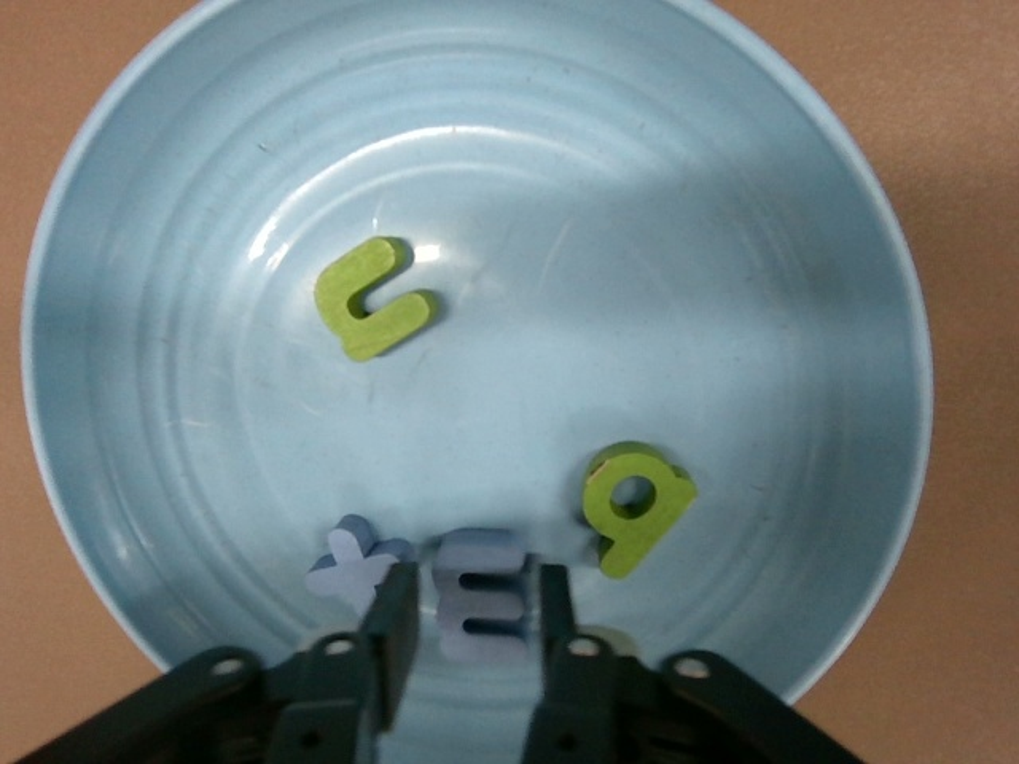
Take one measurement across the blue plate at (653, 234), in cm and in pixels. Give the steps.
True size ≈ 19.0 cm
Opposite edges: (26, 311), (931, 360)
Apparent size = sqrt((931 - 26)^2 + (360 - 311)^2) = 906 px
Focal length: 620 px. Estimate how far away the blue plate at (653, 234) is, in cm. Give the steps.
Depth = focal length * true size / apparent size = 620 * 19.0 / 906 = 13.0 cm
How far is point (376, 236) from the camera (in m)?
0.144
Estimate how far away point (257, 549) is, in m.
0.171
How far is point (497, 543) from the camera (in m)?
0.158
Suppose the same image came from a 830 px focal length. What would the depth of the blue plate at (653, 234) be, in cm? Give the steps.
Depth = focal length * true size / apparent size = 830 * 19.0 / 906 = 17.4 cm
